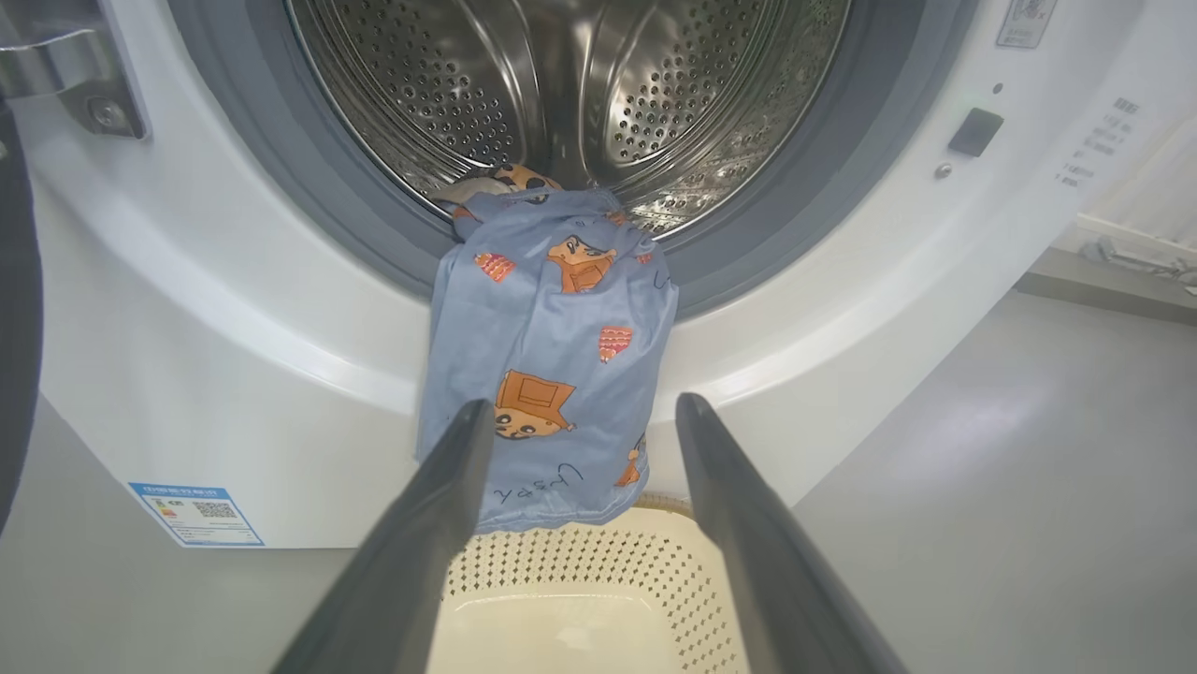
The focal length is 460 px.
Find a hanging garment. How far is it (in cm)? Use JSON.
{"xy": [552, 356], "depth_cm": 24.7}
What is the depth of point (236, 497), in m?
0.341
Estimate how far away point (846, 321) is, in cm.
30.1
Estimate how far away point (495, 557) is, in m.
0.434
